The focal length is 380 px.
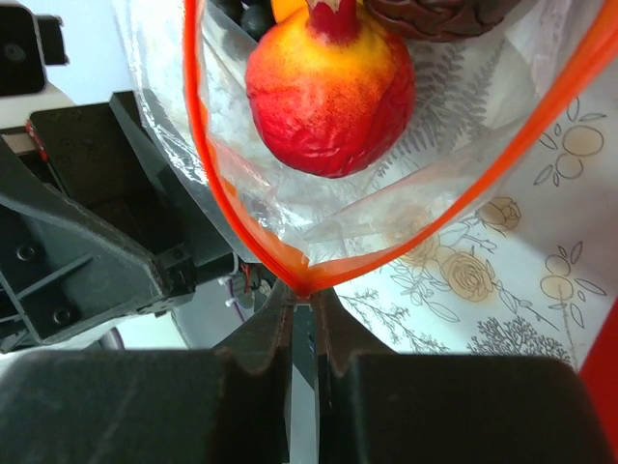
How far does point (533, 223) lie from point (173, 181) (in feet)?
0.54

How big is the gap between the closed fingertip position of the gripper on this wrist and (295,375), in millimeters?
294

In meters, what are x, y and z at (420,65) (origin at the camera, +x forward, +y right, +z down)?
(0.180, 0.053, -0.082)

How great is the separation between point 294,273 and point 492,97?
0.11m

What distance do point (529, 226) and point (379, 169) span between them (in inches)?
3.47

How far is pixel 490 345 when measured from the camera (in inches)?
7.71

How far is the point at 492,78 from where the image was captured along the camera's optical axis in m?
0.15

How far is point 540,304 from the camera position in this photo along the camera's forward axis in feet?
0.55

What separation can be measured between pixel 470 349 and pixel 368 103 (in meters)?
0.15

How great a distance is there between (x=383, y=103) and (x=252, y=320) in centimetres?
8.7

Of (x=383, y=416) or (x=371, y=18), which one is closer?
(x=383, y=416)

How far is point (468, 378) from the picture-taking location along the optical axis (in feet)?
0.11

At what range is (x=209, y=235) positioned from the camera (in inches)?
7.22

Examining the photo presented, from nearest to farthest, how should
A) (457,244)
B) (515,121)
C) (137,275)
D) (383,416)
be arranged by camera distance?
1. (383,416)
2. (137,275)
3. (515,121)
4. (457,244)

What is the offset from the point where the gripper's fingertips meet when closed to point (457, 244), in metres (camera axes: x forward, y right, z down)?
(0.045, 0.077, -0.015)

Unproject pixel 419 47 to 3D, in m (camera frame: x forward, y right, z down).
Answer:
(0.178, 0.052, -0.089)

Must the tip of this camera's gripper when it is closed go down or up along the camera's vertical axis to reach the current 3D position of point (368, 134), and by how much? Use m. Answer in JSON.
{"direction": "up", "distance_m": 0.055}

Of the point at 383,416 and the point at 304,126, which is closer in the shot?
the point at 383,416

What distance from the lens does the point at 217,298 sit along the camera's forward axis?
21.95 inches

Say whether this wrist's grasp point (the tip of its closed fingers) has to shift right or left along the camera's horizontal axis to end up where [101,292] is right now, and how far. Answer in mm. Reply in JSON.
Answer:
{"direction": "left", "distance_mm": 75}

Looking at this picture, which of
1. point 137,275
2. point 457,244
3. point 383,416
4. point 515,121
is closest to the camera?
point 383,416

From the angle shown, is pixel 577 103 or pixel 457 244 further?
pixel 457 244

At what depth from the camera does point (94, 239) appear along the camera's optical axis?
0.417 ft

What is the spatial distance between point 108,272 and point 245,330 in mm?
68

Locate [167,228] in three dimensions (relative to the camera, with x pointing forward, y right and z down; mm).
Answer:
(202, -76, -4)

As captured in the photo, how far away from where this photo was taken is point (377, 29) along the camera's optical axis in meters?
0.13

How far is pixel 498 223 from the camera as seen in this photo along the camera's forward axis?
6.79 inches
